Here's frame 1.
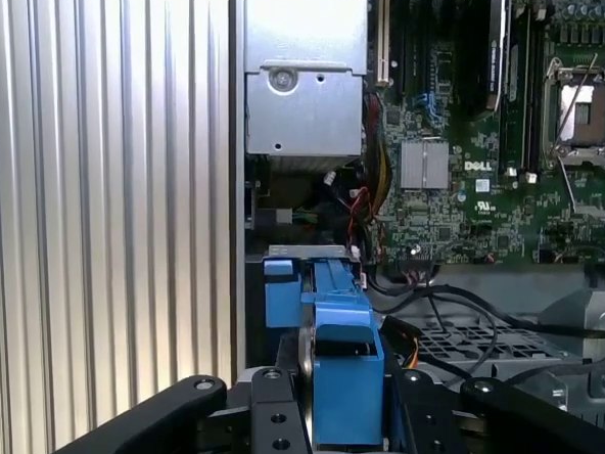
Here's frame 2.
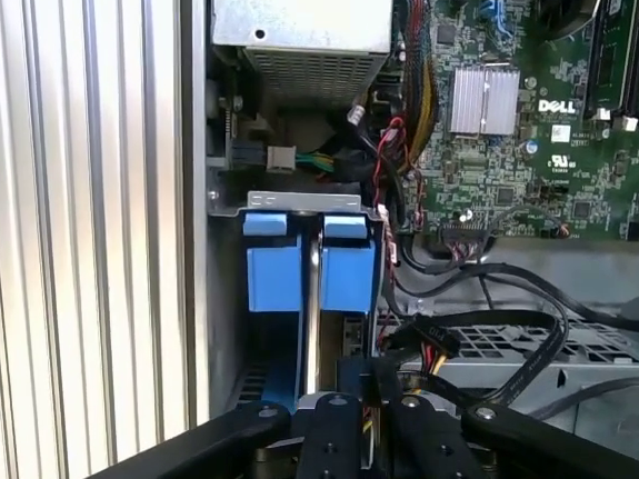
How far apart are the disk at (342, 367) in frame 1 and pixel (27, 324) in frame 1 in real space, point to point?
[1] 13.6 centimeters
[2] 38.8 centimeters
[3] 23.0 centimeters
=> 2
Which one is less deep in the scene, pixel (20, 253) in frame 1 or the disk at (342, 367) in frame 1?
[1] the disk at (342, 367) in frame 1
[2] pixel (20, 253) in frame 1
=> 1
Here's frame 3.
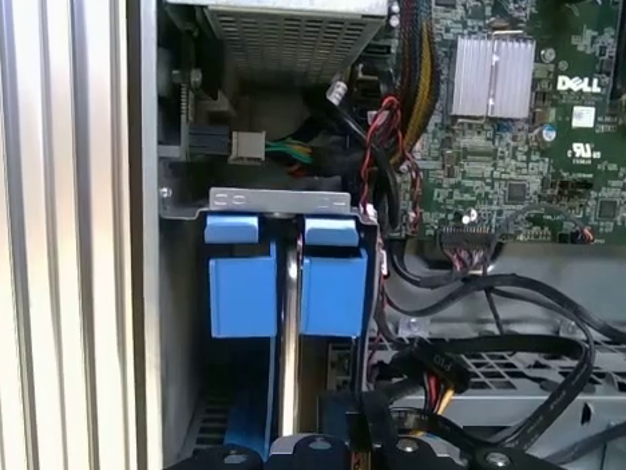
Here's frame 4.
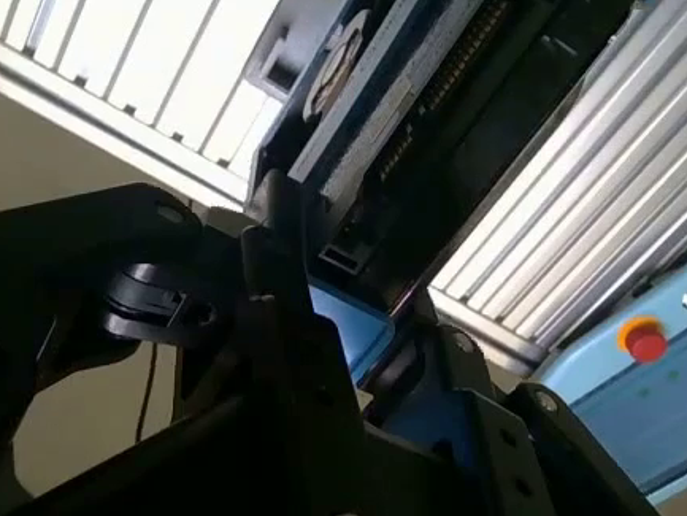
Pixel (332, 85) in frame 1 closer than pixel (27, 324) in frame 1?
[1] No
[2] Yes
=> 2
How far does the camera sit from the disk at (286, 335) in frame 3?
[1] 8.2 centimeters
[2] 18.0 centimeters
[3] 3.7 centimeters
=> 2
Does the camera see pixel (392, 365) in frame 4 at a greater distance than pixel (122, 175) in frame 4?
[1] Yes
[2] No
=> 2
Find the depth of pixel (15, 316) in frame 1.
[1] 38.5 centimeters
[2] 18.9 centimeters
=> 1
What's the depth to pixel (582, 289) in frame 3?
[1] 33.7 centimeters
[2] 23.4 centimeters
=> 1
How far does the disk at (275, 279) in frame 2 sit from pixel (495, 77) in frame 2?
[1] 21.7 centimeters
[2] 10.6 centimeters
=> 1
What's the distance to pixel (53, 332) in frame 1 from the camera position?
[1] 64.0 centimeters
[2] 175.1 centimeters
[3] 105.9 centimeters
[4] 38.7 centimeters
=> 4
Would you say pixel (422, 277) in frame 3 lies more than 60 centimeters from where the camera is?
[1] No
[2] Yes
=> 1
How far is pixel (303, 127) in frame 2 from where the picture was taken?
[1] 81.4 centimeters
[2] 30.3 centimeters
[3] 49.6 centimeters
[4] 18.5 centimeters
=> 2
